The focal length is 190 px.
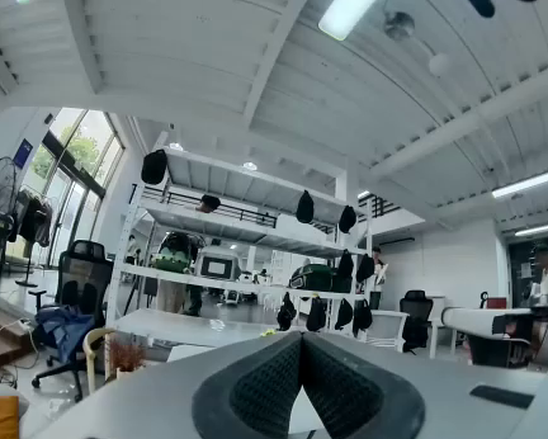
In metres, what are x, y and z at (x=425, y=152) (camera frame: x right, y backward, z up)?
(1.810, -1.883, 0.868)

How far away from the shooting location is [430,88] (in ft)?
4.39

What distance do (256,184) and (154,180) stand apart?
0.80m

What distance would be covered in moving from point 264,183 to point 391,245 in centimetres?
512.3

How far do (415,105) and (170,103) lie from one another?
2650 millimetres

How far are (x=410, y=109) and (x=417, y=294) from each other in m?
2.46

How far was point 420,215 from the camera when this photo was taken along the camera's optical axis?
323.5 cm

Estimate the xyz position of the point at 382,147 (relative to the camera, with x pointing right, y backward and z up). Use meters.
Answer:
(1.420, -2.273, 0.995)

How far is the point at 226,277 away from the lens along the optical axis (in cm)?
137.8

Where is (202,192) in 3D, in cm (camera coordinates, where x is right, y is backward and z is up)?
(-72.4, -191.0, 28.2)

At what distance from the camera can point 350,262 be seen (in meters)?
1.45

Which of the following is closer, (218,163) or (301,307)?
(218,163)

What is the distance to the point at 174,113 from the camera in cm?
194.9

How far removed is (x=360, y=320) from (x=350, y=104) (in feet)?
7.09

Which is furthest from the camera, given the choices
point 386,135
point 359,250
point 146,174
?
point 386,135

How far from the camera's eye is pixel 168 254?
1.58 m

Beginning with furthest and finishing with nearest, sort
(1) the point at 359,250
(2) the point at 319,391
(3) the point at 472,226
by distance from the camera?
(3) the point at 472,226, (1) the point at 359,250, (2) the point at 319,391

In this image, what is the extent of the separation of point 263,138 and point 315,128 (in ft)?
2.15

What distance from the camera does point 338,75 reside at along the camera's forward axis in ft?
5.07

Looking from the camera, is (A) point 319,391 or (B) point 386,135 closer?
(A) point 319,391

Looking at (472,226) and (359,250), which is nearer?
(359,250)

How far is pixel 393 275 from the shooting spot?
4669mm

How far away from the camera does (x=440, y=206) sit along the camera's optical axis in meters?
3.18
